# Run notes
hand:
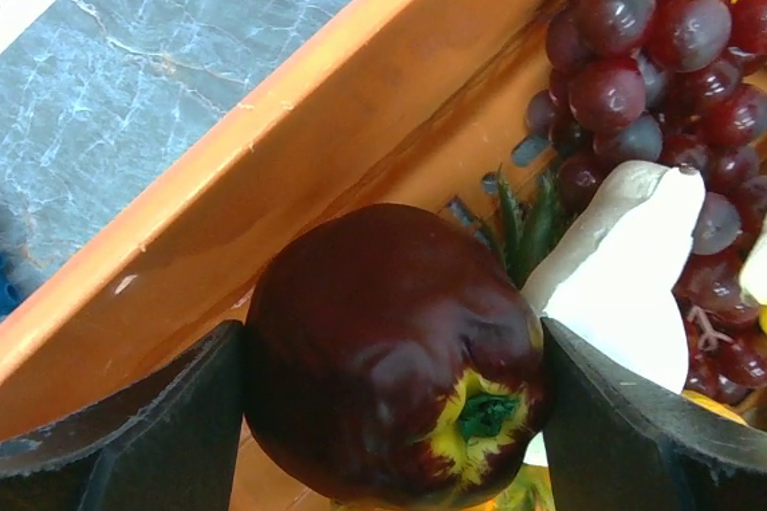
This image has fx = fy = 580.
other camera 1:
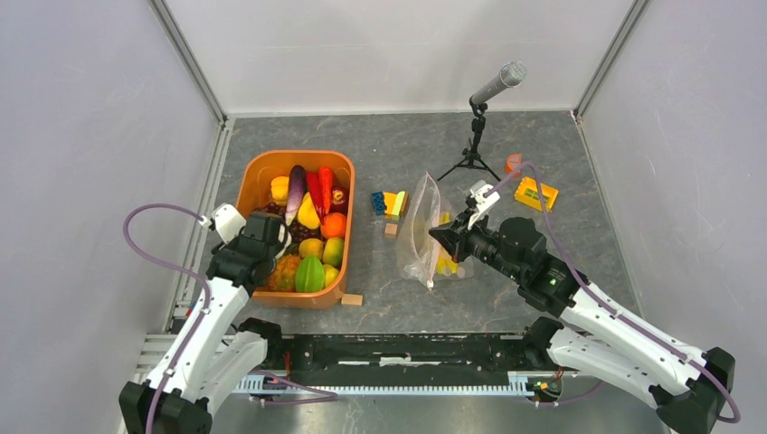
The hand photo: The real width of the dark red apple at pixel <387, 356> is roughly 2.5 in.
